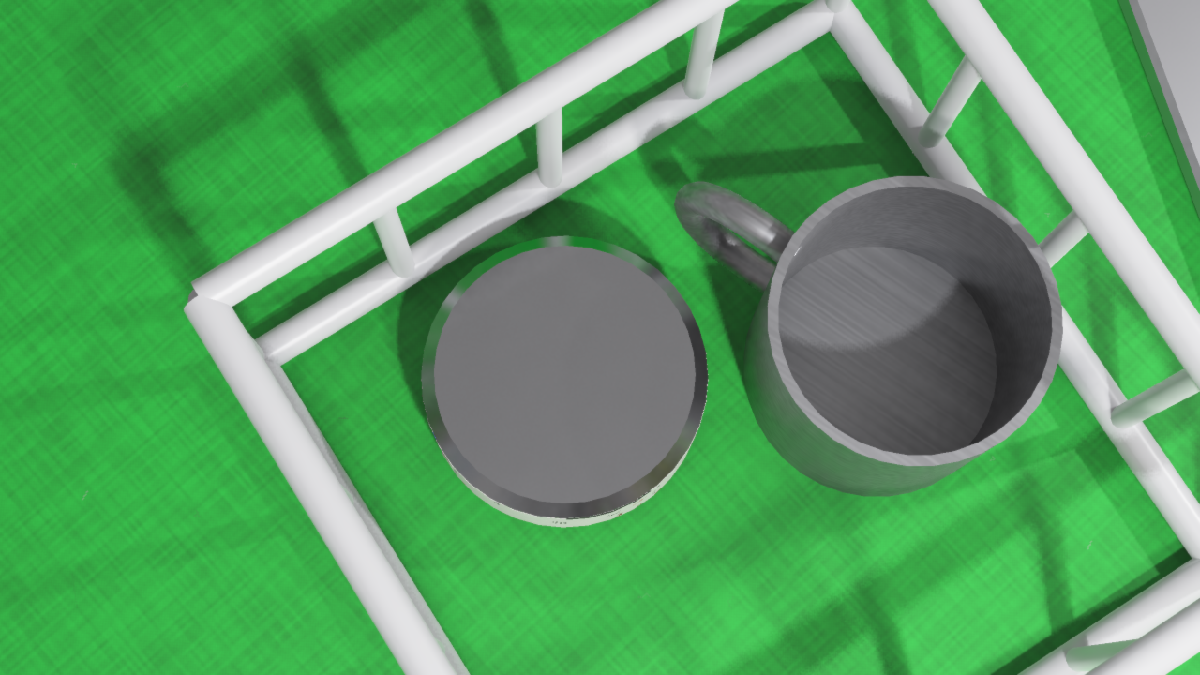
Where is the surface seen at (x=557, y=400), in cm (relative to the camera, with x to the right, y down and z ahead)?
(-1.3, 1.9, 57.7)

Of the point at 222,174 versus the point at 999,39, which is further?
the point at 222,174

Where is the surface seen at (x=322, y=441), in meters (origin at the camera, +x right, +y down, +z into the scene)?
(-0.084, 0.032, 0.598)

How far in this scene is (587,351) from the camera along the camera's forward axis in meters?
0.580

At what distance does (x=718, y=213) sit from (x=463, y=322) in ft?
0.273

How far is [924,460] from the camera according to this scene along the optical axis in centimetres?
53.4

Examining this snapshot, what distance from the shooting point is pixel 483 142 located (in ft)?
1.717

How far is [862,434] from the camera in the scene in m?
0.608

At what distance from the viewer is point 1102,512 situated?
608 millimetres

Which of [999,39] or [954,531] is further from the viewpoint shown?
[954,531]

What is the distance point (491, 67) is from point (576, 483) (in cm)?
14.5

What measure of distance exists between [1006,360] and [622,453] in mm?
123

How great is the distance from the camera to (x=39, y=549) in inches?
23.67

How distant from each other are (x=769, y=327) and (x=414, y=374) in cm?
12.8

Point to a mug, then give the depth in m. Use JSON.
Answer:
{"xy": [887, 327], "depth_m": 0.614}

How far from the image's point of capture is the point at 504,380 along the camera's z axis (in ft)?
1.896

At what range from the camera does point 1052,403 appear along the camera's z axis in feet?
2.016
